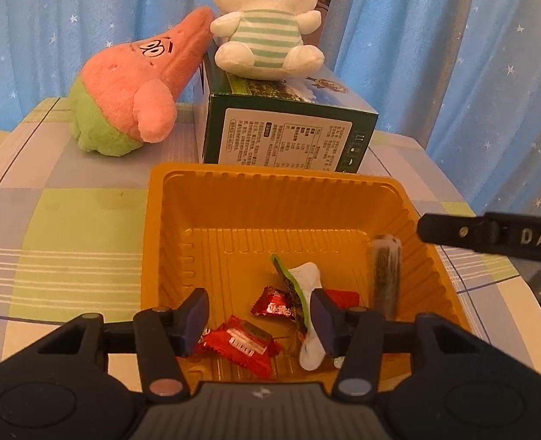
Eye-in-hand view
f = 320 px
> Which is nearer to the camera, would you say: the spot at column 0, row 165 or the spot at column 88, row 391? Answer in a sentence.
The spot at column 88, row 391 is closer.
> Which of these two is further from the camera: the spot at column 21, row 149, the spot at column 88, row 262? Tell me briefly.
Farther: the spot at column 21, row 149
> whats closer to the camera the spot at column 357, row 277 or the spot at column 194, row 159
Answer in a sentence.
That's the spot at column 357, row 277.
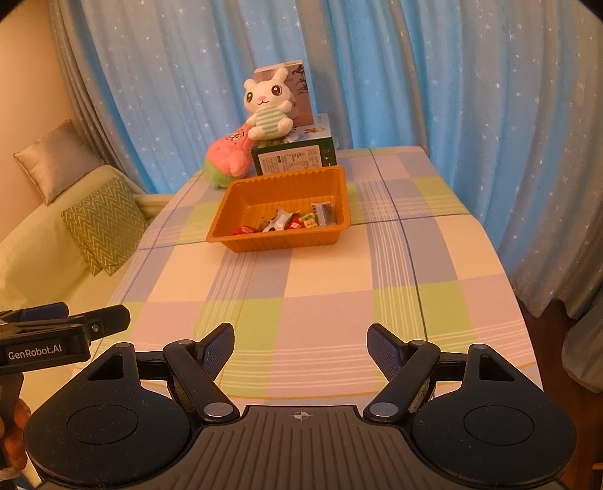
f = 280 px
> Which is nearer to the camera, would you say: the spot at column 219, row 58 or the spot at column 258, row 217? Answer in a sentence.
The spot at column 258, row 217 is closer.
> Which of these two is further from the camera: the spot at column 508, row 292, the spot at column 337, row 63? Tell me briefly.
Farther: the spot at column 337, row 63
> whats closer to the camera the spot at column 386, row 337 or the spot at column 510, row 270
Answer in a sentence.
That's the spot at column 386, row 337.
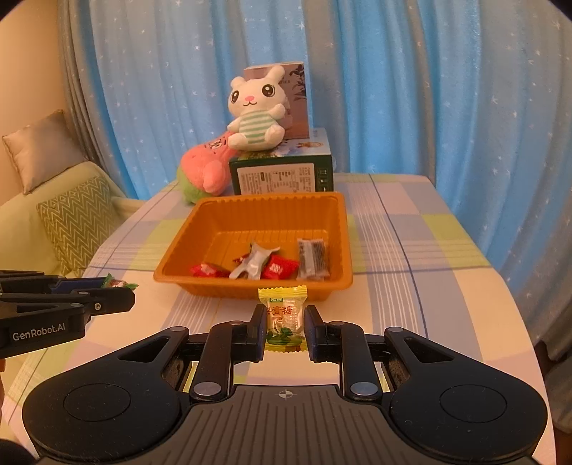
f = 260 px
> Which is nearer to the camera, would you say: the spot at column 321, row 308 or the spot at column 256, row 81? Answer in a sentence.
The spot at column 321, row 308 is closer.
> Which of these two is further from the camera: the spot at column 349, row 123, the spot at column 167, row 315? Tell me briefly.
Farther: the spot at column 349, row 123
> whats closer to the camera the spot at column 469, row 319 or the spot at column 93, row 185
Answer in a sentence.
That's the spot at column 469, row 319.
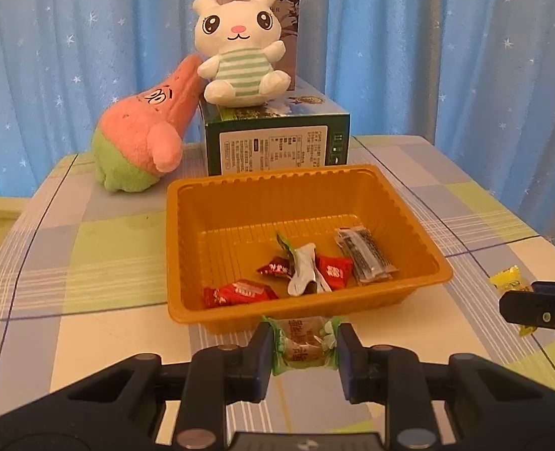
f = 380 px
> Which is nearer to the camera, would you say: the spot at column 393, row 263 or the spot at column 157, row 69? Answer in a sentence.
The spot at column 393, row 263 is closer.
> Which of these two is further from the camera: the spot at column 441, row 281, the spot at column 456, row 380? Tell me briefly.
Farther: the spot at column 441, row 281
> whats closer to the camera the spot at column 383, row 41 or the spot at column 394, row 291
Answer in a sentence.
That's the spot at column 394, row 291.
